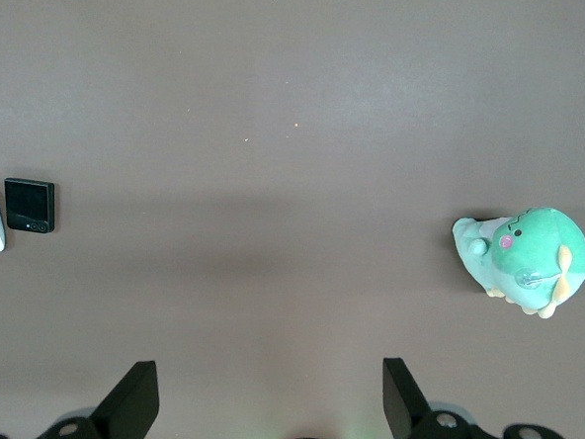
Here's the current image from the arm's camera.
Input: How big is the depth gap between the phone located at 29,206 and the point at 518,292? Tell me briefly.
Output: The gap is 15.2 cm.
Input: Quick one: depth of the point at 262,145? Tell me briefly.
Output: It's about 59.6 cm away.
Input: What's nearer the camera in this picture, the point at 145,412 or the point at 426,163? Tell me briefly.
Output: The point at 145,412 is in front.
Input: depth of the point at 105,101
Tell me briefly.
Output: Around 59.6 cm.
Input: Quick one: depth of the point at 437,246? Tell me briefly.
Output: Depth: 61.2 cm.
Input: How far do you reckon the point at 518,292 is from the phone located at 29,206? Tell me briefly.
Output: Best guess: 73.0 cm.
